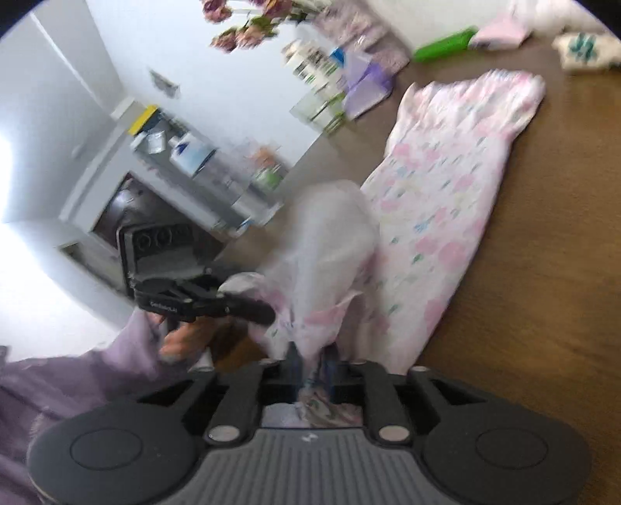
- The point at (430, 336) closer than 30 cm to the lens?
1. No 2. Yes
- 2.
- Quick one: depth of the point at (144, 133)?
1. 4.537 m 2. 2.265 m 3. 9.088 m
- 2.
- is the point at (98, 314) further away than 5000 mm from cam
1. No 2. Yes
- 1.
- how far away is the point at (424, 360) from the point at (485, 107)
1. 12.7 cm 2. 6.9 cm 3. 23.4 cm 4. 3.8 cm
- 3.
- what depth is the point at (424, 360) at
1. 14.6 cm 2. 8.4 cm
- 1.
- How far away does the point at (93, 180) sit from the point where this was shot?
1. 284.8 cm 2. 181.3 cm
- 1.
